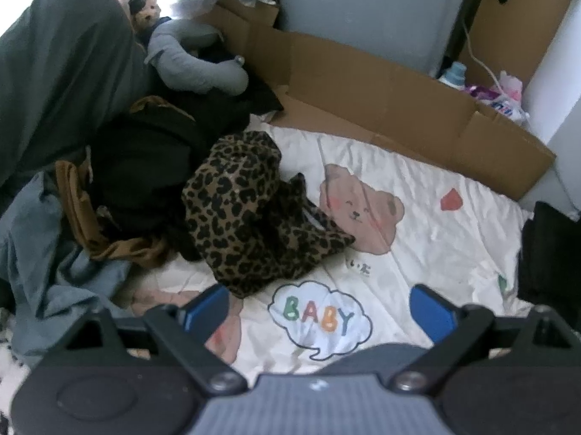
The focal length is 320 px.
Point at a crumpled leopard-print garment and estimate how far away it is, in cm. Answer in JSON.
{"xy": [254, 216], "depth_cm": 47.1}
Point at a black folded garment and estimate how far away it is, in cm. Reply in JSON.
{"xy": [547, 255], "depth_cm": 61.2}
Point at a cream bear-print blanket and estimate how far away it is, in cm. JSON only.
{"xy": [432, 238], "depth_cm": 64.1}
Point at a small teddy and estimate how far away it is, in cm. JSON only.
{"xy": [145, 10], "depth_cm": 55.3}
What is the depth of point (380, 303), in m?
0.541
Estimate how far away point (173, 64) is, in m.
0.595
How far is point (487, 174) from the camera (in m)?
0.733
